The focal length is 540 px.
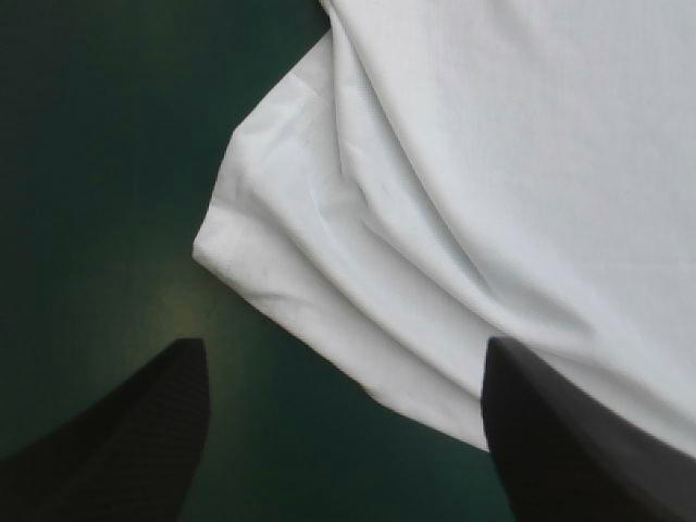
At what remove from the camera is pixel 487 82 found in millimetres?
299

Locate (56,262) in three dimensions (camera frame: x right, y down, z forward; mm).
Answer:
(-168, 17, 316)

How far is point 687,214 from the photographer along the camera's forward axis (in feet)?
0.939

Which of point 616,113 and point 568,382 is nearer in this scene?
point 568,382

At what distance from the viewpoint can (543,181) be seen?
0.965ft

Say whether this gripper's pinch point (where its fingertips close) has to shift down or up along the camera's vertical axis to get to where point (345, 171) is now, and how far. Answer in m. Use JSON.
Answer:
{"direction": "up", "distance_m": 0.067}

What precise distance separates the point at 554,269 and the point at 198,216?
200mm

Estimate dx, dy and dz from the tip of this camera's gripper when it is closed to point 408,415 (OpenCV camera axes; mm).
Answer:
(34, 67, 173)

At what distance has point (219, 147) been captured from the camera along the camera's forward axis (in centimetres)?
31.1

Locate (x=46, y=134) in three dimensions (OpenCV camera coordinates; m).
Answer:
(-0.175, -0.059, 0.321)

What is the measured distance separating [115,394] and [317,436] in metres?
0.224

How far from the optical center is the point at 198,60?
314mm

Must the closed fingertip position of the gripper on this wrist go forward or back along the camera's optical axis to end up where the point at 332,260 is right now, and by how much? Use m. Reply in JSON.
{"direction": "forward", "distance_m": 0.174}

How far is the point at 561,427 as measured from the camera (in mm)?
83

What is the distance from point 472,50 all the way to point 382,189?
9.3 centimetres

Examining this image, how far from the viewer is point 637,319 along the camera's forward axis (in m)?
0.286

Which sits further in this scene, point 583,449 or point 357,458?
point 357,458

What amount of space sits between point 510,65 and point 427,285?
0.130m

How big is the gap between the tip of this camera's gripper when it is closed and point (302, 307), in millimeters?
184

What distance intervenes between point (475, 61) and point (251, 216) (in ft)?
0.498

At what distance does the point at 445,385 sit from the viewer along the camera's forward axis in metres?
0.293

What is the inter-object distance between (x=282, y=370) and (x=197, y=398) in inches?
7.68

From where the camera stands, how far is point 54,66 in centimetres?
32.2

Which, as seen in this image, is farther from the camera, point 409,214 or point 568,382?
point 409,214

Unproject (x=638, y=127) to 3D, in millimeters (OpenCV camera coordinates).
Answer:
(158, -57, 291)
